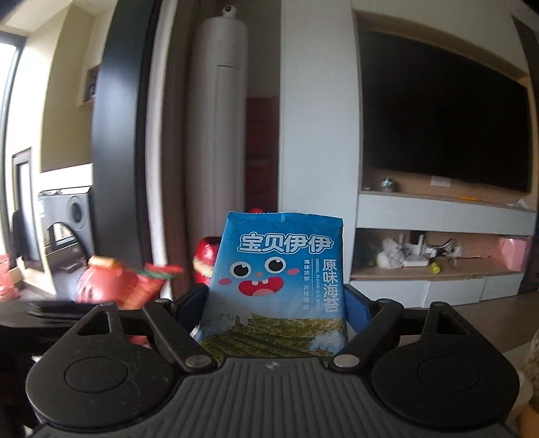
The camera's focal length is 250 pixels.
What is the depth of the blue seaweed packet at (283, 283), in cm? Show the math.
Physical span ≈ 6.9 cm
Endpoints: (210, 285), (343, 283)
Apparent span = √((343 - 210)² + (285 - 283)²) = 133 px
Depth = focal length × physical span / apparent span = 250 × 6.9 / 133 = 13.0 cm
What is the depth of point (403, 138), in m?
1.325
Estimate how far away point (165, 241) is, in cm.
110.8
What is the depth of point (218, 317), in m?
0.115
